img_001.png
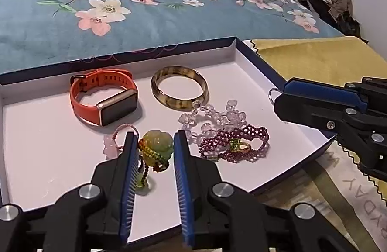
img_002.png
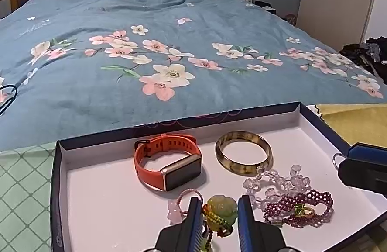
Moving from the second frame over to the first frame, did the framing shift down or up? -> down
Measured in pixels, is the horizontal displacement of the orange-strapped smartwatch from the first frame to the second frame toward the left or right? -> right
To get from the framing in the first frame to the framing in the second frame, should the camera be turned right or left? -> left
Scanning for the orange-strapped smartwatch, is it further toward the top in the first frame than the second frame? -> yes
